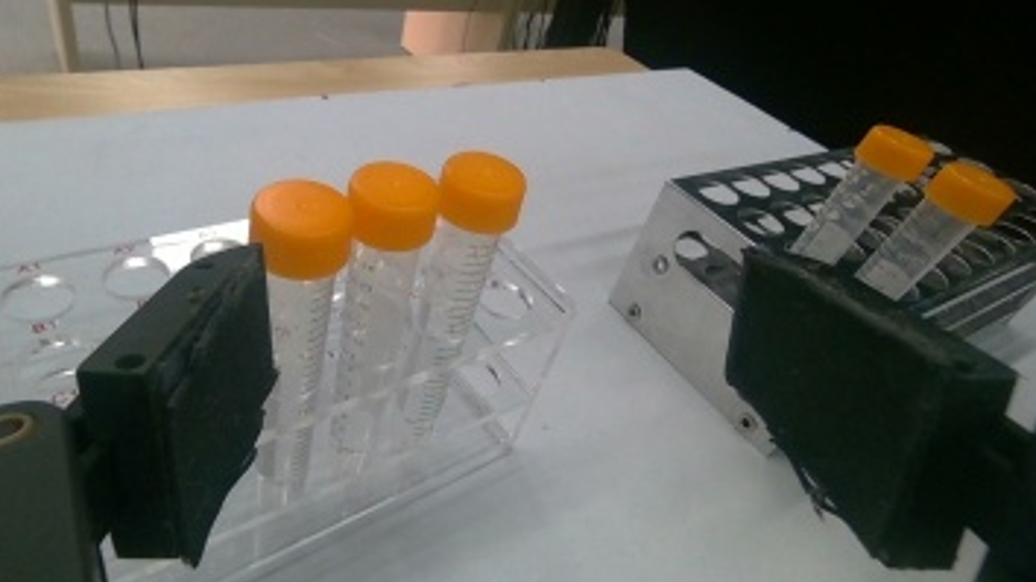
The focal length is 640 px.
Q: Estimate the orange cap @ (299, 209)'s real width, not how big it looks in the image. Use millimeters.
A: 19 millimeters
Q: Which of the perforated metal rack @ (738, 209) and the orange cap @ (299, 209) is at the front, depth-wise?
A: The orange cap
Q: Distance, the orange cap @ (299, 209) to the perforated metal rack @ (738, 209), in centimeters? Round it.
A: 21 centimeters
